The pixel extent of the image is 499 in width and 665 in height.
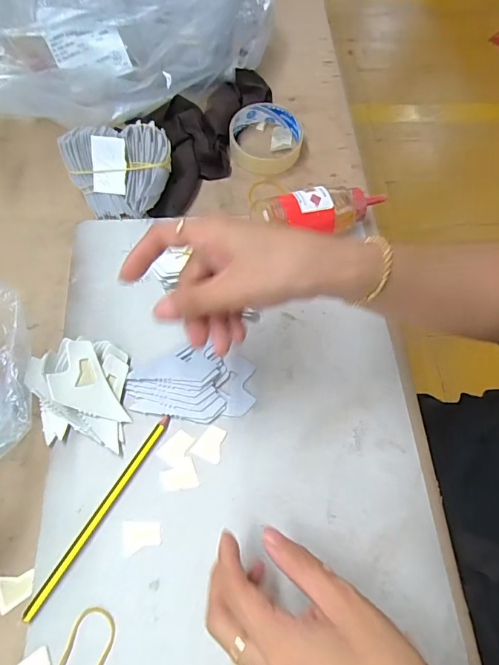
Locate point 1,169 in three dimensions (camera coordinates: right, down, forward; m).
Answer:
(-0.271, -0.178, 0.483)

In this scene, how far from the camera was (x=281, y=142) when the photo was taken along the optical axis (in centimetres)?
51.8

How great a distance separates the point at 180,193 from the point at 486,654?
0.481 metres

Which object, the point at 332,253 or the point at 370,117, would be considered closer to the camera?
the point at 332,253

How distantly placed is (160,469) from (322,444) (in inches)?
5.32

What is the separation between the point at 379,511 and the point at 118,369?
244 mm

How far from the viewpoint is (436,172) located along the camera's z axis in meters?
1.544

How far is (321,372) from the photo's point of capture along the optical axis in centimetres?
40.1

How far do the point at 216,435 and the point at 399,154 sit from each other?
4.947ft

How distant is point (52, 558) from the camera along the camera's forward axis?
326 mm

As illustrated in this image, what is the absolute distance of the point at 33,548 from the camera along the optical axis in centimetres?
33.1

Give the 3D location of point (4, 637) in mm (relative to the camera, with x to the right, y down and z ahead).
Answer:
(-168, 210, 304)

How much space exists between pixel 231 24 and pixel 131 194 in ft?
0.767

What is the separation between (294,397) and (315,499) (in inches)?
3.35

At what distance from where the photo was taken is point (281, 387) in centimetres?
39.3

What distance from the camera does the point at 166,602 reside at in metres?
0.319

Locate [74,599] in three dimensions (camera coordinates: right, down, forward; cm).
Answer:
(-12.4, 19.0, 31.4)

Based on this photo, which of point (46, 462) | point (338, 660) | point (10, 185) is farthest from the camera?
point (10, 185)

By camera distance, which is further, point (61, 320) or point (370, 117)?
point (370, 117)

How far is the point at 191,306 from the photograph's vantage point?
285 millimetres

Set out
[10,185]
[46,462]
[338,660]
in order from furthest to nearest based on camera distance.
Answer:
[10,185]
[46,462]
[338,660]

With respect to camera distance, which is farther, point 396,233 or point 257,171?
point 396,233

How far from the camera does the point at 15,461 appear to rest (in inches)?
14.08
